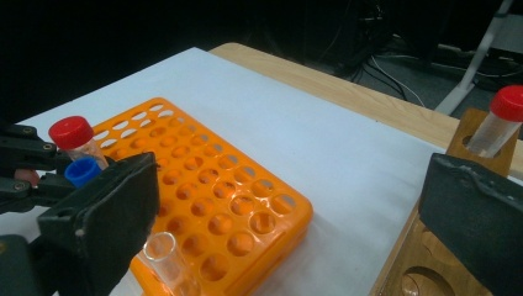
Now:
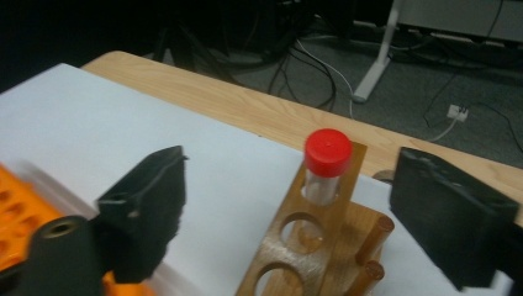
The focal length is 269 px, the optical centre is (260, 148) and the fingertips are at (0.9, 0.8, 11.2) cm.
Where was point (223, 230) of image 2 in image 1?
[354, 190]
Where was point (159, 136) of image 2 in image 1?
[285, 110]
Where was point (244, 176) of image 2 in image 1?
[367, 151]
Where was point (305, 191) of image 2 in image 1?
[470, 143]
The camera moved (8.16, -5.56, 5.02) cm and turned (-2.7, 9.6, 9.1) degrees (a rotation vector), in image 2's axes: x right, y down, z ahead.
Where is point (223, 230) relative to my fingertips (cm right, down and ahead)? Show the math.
Match in image 1: (354, 190)
Lens distortion: small
Corrected for the turn = (354, 190) rotated by (2.7, -9.6, -9.1) degrees = (310, 164)
Shift in x = 310 - 223 = 87 px
Pixels from centre = 310 - 260 = 50 px
Depth = (focal length * move right - pixels from centre * move ahead) / shift = (269 * 8.16 - 50 * 5.02) / 87 = (2195.04 - 251) / 87 = 1944.04 / 87 = 22.3 cm
Right of the camera = (x - centre x) * depth / focal length = (223 - 260) * 22.3 / 269 = -3.1 cm
Down from the camera = (y - centre y) * depth / focal length = (230 - 148) * 22.3 / 269 = 6.8 cm
Offset = (right, down, depth) - fingertips = (-3.1, 6.8, 22.3) - (0.9, 0.8, 11.2) = (-4.0, 6.0, 11.1) cm
Is that point where the fingertips would close? no
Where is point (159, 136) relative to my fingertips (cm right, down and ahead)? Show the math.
Match in image 1: (285, 110)
Lens distortion: small
Corrected for the turn = (285, 110) rotated by (2.7, -9.6, -9.1) degrees = (233, 97)
Shift in x = 233 - 159 = 74 px
Pixels from centre = 233 - 260 = -27 px
Depth = (focal length * move right - pixels from centre * move ahead) / shift = (269 * 8.16 - (-27) * 5.02) / 74 = (2195.04 - (-135.54)) / 74 = 2330.58 / 74 = 31.5 cm
Right of the camera = (x - centre x) * depth / focal length = (159 - 260) * 31.5 / 269 = -11.8 cm
Down from the camera = (y - centre y) * depth / focal length = (136 - 148) * 31.5 / 269 = -1.4 cm
Offset = (right, down, depth) - fingertips = (-11.8, -1.4, 31.5) - (0.9, 0.8, 11.2) = (-12.7, -2.2, 20.3) cm
Is that point where the fingertips would close? no
